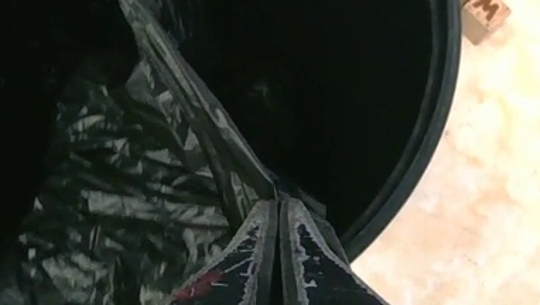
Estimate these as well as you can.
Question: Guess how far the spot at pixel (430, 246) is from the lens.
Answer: From the lens, the spot at pixel (430, 246) is about 0.464 m away.

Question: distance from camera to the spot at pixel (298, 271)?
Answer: Measured from the camera, the spot at pixel (298, 271) is 0.097 m away.

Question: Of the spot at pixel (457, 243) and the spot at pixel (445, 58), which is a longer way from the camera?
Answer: Of the two, the spot at pixel (457, 243) and the spot at pixel (445, 58), the farther is the spot at pixel (457, 243).

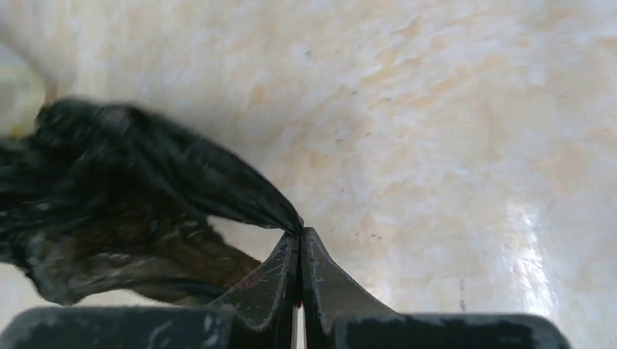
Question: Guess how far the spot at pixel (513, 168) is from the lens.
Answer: From the lens, the spot at pixel (513, 168) is about 0.268 m away.

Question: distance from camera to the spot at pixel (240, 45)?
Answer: Measured from the camera, the spot at pixel (240, 45) is 0.355 m away.

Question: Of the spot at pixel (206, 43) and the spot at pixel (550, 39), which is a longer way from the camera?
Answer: Of the two, the spot at pixel (206, 43) and the spot at pixel (550, 39), the farther is the spot at pixel (206, 43).

